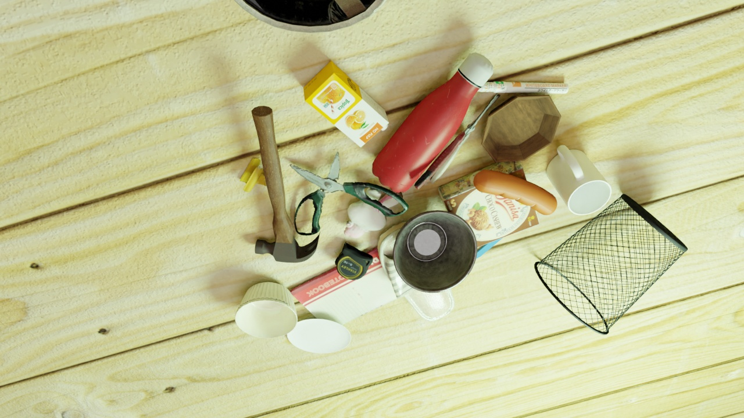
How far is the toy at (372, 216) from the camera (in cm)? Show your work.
Edges: (376, 190), (347, 238)
Real size ~ 9.8 cm
Apparent size = sqrt((376 - 347)**2 + (238 - 190)**2) = 56 px
Focal length ~ 530 px
Distance from the camera = focal length * real size / apparent size = 530 * 9.8 / 56 = 92.8 cm
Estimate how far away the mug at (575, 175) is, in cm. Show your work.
Edges: (557, 148), (603, 206)
Real size ~ 12.6 cm
Apparent size = sqrt((603 - 557)**2 + (206 - 148)**2) = 74 px
Distance from the camera = focal length * real size / apparent size = 530 * 12.6 / 74 = 90.2 cm
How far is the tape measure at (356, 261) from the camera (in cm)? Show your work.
Edges: (337, 256), (366, 272)
Real size ~ 6.1 cm
Apparent size = sqrt((366 - 337)**2 + (272 - 256)**2) = 33 px
Distance from the camera = focal length * real size / apparent size = 530 * 6.1 / 33 = 98.0 cm
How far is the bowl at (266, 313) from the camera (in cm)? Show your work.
Edges: (235, 317), (297, 317)
Real size ~ 11.9 cm
Apparent size = 297 - 235 = 62 px
Distance from the camera = focal length * real size / apparent size = 530 * 11.9 / 62 = 101.7 cm
